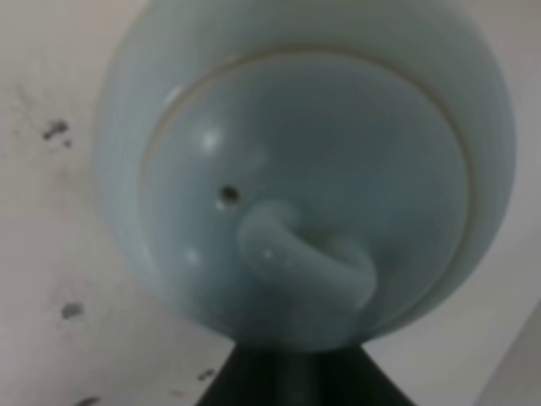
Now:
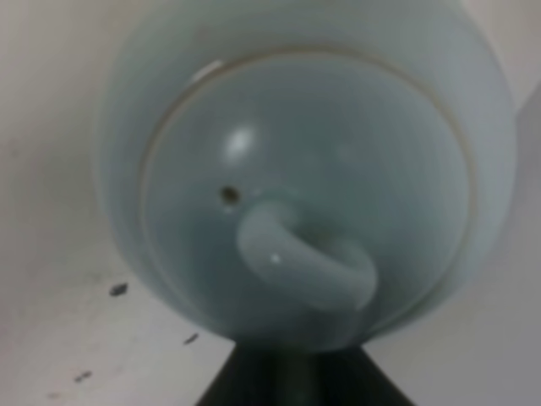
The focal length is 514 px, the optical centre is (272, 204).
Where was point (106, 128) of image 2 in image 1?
[196, 85]
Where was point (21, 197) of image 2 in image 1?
[123, 164]
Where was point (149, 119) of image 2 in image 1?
[237, 71]
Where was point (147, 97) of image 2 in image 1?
[233, 46]
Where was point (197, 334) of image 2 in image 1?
hidden
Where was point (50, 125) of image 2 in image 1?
[140, 83]
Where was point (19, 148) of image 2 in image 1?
[113, 109]
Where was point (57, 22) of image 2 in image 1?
out of view
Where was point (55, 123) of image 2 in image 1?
[145, 80]
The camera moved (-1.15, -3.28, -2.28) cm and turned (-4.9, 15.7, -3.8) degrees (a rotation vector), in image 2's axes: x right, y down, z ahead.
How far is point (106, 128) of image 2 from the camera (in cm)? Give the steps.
Match in image 1: (196, 85)
Lens distortion: small
With the camera's turn undone = (196, 85) rotated by (4.9, -15.7, 3.8) degrees = (49, 15)
Shift in y = 15 - 128 = -113 px
Pixels from centre = 15 - 204 = -189 px
Depth = (focal length * move down - pixels from centre * move ahead) / shift = (514 * (-3.28) - (-189) * (-2.28)) / (-113) = (-1685.92 - 430.92) / (-113) = -2116.84 / (-113) = 18.7 cm
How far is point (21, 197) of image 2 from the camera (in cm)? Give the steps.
Match in image 1: (123, 164)
Lens distortion: small
With the camera's turn undone = (123, 164) rotated by (4.9, -15.7, 3.8) degrees = (-45, 94)
Shift in y = 94 - 197 = -103 px
Pixels from centre = 94 - 204 = -110 px
Depth = (focal length * move down - pixels from centre * move ahead) / shift = (514 * (-3.28) - (-110) * (-2.28)) / (-103) = (-1685.92 - 250.8) / (-103) = -1936.72 / (-103) = 18.8 cm
